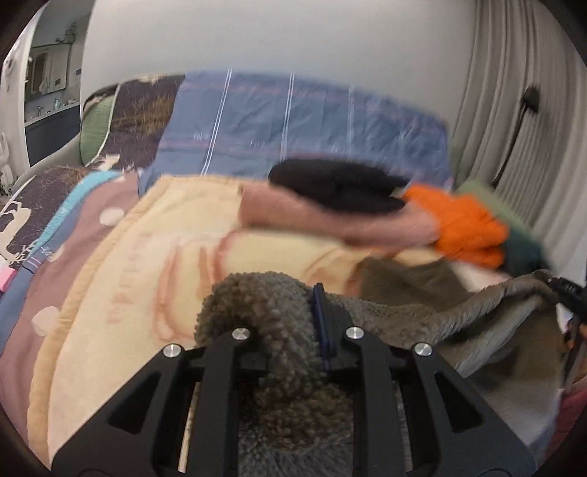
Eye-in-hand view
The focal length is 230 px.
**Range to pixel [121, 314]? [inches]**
roughly 9.1 in

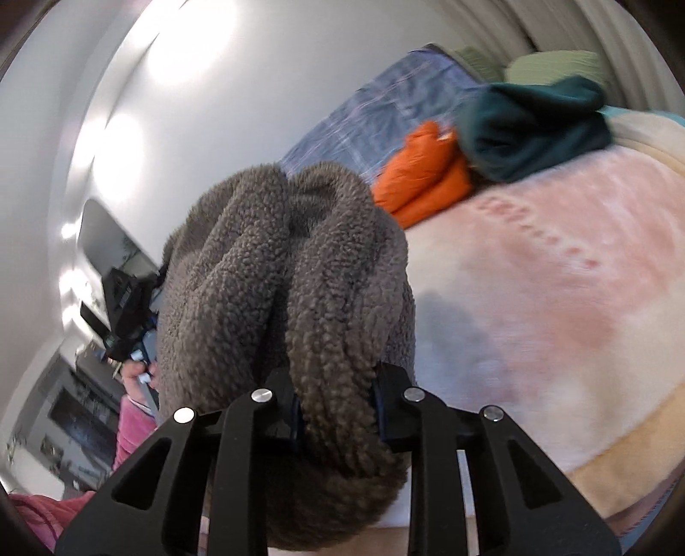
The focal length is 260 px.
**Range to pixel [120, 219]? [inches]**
roughly 64.7 in

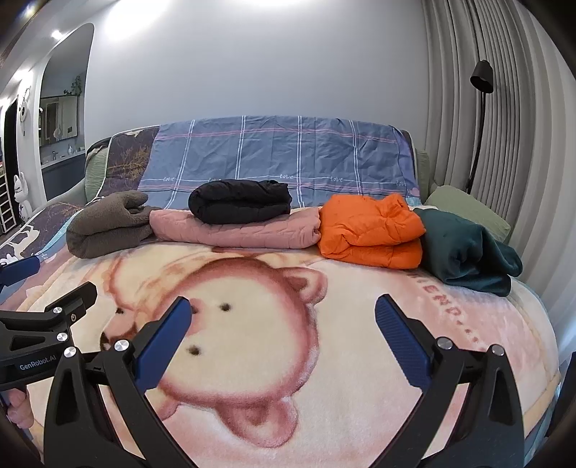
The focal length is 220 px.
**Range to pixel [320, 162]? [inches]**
roughly 41.2 in

